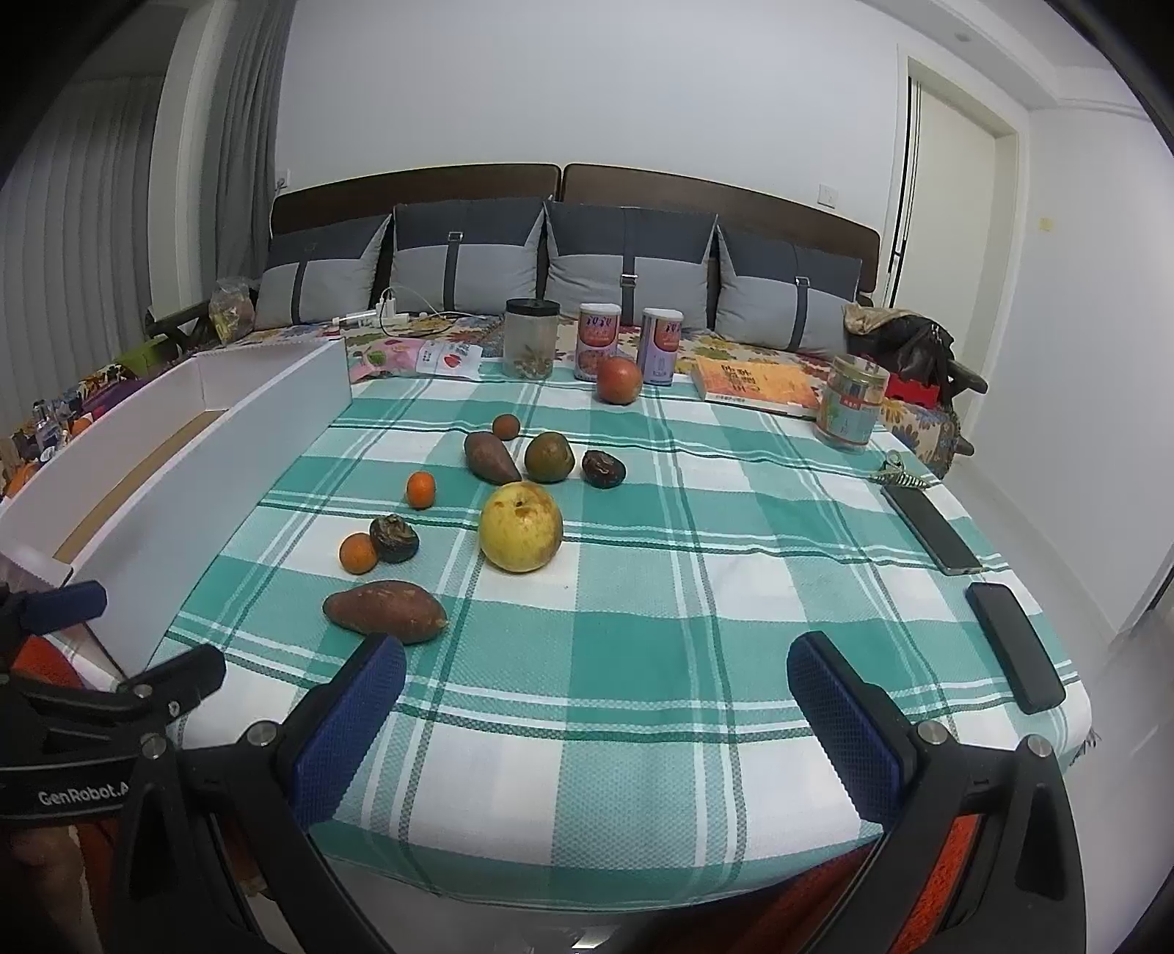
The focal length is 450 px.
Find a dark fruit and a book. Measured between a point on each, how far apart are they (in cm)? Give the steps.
Dark fruit: at (605, 472), depth ≈ 43.2 cm
Book: at (780, 389), depth ≈ 68.8 cm
Difference in the image plane ≈ 33.8 cm
Depth difference = 68.8 − 43.2 = 25.6 cm
Total distance = √(difference in the image plane² + depth difference²) = √(33.8² + 25.6²) = 42.4 cm
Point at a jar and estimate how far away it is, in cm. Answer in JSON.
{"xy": [532, 319], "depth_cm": 63.5}
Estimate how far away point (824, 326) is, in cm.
132.7
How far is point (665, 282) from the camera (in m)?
1.336
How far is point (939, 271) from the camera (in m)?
1.551
